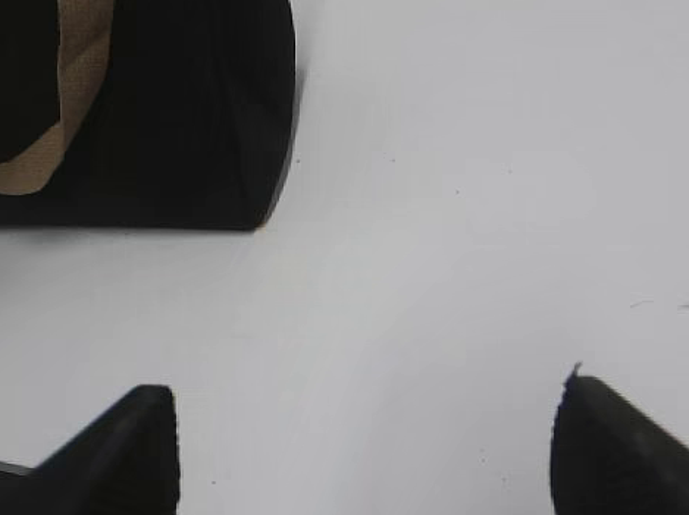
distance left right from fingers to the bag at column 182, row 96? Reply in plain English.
Maybe 8.8 cm to the left.
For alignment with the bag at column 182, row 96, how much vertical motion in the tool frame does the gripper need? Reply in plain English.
Nudge it 1.1 cm up.
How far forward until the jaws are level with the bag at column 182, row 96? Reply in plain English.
About 27.5 cm, forward only.
